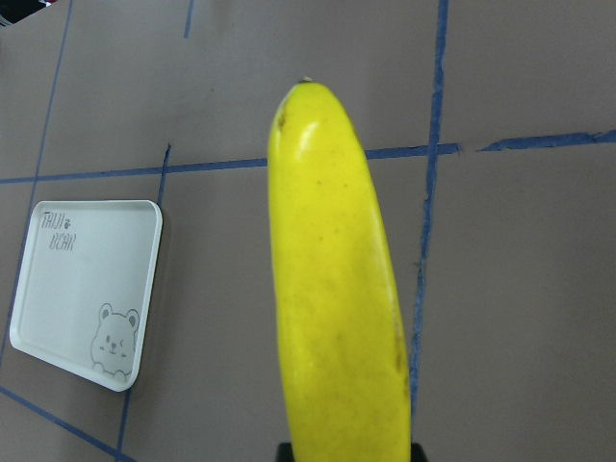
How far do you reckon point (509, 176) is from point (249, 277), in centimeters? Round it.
30 centimeters
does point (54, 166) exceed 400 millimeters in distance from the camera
yes
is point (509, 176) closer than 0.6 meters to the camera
yes
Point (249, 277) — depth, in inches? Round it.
21 inches
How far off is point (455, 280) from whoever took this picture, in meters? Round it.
0.39 meters
